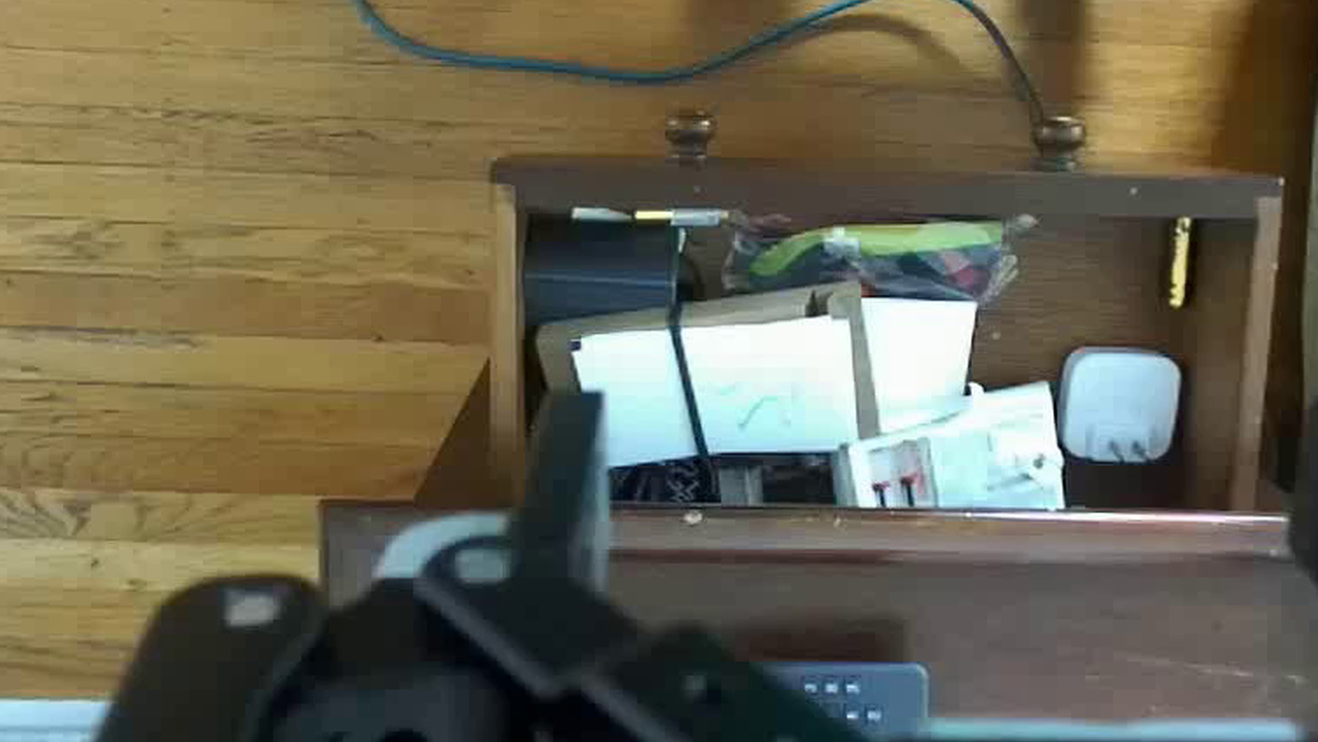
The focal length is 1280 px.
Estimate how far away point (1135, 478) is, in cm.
68.6
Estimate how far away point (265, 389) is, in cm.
124.9
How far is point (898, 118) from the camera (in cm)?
122.1
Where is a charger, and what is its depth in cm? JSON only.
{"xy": [1119, 405], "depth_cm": 67.6}
